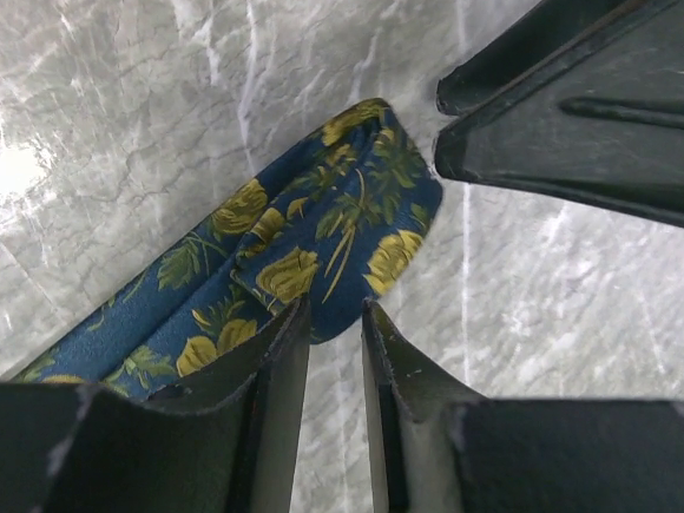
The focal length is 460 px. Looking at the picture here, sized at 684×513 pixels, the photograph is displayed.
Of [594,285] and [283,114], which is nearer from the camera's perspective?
[283,114]

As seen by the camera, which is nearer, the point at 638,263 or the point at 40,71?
the point at 40,71

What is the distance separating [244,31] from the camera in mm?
170

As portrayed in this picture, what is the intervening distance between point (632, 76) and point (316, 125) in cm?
11.5

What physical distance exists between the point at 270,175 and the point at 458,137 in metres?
0.083

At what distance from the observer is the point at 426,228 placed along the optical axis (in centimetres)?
16.2

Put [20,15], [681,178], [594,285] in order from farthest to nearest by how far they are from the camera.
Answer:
[594,285] > [20,15] > [681,178]

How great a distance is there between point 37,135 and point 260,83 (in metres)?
0.077

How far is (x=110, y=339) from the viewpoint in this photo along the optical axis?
6.38 inches

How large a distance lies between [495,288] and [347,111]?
131 mm

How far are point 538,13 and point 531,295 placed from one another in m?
0.149

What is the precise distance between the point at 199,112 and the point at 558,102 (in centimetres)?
12.1

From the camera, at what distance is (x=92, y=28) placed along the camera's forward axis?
0.150 m

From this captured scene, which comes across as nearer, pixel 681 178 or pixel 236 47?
pixel 681 178

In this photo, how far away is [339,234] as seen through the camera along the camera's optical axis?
14.9cm

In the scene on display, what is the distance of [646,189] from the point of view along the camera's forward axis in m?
0.114

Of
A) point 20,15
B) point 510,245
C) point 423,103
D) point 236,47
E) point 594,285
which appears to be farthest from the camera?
point 594,285

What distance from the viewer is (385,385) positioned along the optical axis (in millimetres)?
82

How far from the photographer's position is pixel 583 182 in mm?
118

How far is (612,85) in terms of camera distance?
0.105 m

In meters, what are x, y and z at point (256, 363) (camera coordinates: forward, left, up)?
(0.091, 0.017, -0.021)

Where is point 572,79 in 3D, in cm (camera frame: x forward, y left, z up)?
(10.7, -5.5, 4.2)

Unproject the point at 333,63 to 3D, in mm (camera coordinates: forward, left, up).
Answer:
(186, 4, 78)
